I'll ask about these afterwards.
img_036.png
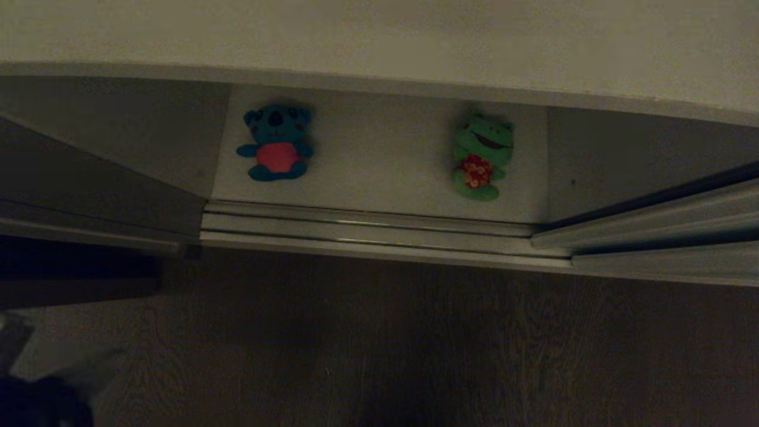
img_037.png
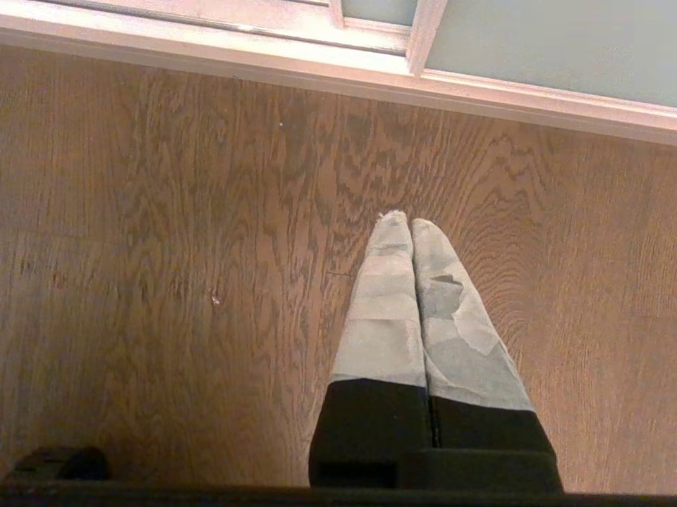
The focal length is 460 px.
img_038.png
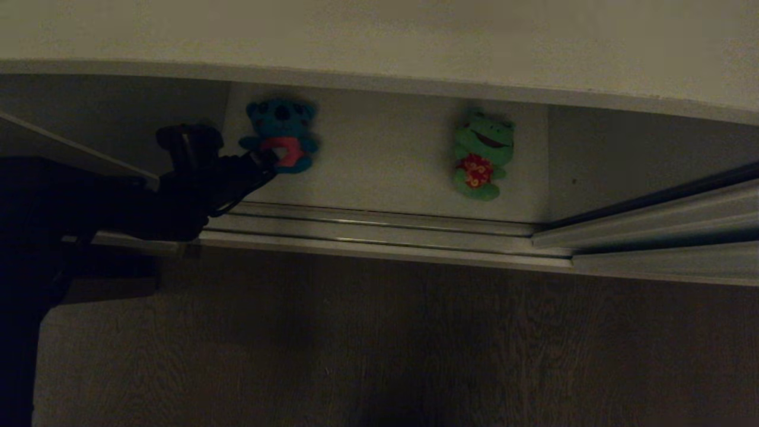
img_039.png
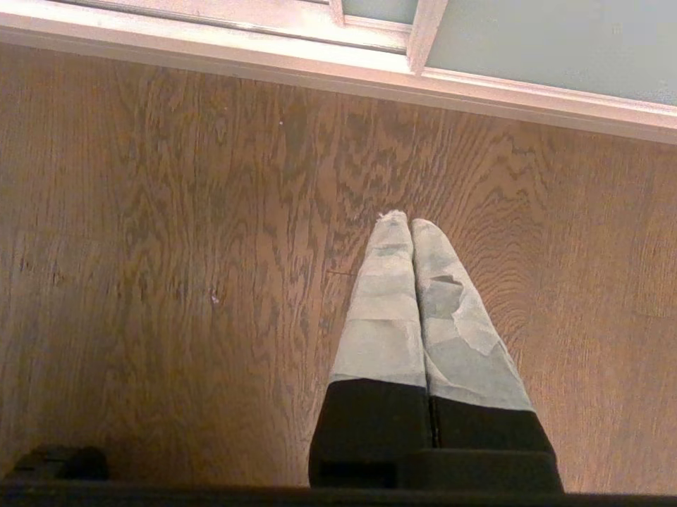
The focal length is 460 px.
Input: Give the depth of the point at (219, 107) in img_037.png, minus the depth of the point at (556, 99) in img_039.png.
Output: 3.6 inches
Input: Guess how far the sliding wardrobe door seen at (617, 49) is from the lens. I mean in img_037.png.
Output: about 14.3 inches
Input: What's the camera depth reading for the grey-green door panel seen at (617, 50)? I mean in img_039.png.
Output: about 14.4 inches
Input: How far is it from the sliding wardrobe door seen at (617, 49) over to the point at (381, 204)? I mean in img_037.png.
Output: about 11.3 inches
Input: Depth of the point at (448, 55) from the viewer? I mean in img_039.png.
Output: about 16.3 inches
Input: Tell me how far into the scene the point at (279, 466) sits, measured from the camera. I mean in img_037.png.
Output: about 22.7 inches
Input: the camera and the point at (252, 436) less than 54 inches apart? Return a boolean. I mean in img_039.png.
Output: true
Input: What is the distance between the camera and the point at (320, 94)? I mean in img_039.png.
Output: about 21.8 inches
